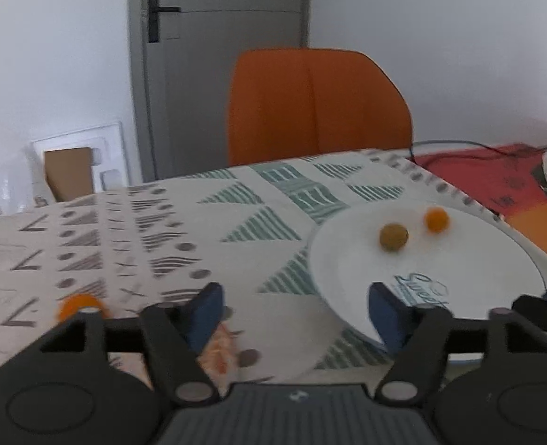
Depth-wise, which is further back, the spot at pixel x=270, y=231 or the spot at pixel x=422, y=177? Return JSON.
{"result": "spot at pixel x=422, y=177"}
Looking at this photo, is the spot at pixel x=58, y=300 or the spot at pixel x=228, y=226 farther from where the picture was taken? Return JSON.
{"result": "spot at pixel x=228, y=226"}
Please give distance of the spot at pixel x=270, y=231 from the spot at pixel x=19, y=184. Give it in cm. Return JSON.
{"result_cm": 137.8}
